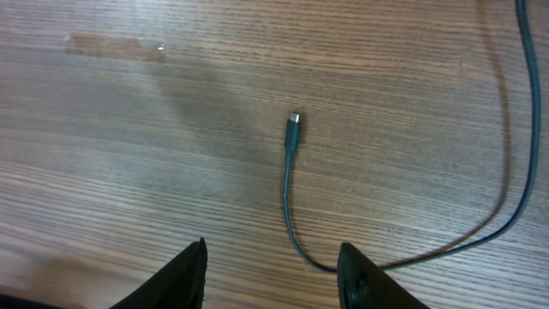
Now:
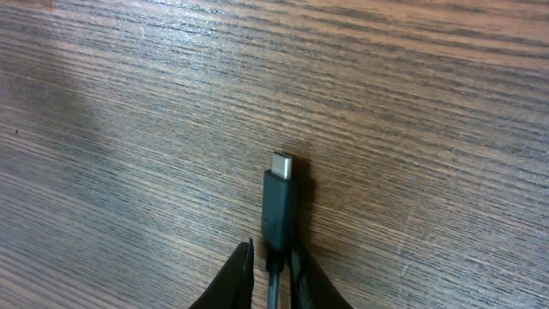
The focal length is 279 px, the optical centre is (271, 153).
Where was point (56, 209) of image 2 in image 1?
[165, 157]
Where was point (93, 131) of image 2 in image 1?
[186, 116]
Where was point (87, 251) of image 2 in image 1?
[184, 176]
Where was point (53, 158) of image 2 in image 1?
[164, 132]
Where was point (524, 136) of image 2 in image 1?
[359, 95]
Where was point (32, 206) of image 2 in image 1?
[151, 159]
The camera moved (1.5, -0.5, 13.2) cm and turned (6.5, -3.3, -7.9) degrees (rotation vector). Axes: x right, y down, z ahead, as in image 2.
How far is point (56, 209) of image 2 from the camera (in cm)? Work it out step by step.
In image 1: (165, 157)
Lens distortion: small
With the camera's turn undone = (165, 157) rotated by (-6.5, 3.3, 7.9) degrees = (181, 175)
Shift in x = 181 - 56 = 125 px
Pixels from centre = 181 - 271 = -90 px
Depth = (focal length × move right - pixels from centre × move ahead) / shift = (279 × 1.5 - (-90) × 13.2) / 125 = (418.5 - (-1188)) / 125 = 1606.5 / 125 = 12.9 cm
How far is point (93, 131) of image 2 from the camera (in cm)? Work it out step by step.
In image 1: (186, 116)
Lens distortion: small
With the camera's turn undone = (186, 116) rotated by (-6.5, 3.3, 7.9) degrees = (208, 138)
Shift in x = 208 - 93 = 115 px
Pixels from centre = 208 - 271 = -63 px
Depth = (focal length × move right - pixels from centre × move ahead) / shift = (279 × 1.5 - (-63) × 13.2) / 115 = (418.5 - (-831.6)) / 115 = 1250.1 / 115 = 10.9 cm
